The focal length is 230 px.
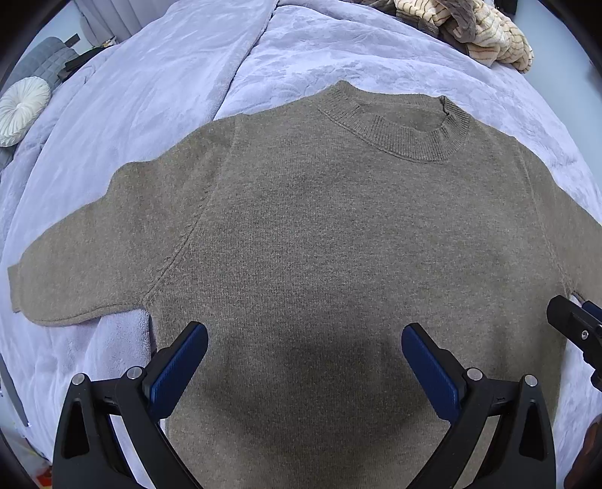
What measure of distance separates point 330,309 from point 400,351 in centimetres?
5.9

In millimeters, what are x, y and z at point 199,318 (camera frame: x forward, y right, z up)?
(145, -70, -43)

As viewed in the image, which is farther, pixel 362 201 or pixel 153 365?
pixel 362 201

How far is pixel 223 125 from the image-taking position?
19.0 centimetres

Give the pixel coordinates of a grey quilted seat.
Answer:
(44, 56)

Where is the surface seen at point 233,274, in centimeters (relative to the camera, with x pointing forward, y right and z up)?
(15.2, -4.6, -1.2)

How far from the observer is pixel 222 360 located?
0.462ft

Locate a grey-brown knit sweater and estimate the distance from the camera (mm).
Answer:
(320,232), 156 mm

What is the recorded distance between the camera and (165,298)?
0.475 ft

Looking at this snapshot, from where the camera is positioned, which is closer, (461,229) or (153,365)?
(153,365)

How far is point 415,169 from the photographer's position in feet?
0.56

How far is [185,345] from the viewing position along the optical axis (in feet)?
0.28

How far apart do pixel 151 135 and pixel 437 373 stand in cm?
31.9

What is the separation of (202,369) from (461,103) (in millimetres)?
371

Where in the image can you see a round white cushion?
[22,108]

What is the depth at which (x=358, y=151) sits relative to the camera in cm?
16.8

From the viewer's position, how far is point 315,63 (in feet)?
0.69

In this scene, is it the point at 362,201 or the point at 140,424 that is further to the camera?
the point at 362,201

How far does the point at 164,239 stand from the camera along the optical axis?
0.16 meters

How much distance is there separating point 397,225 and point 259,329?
120mm

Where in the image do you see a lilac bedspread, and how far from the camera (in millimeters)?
(157, 98), 216 millimeters
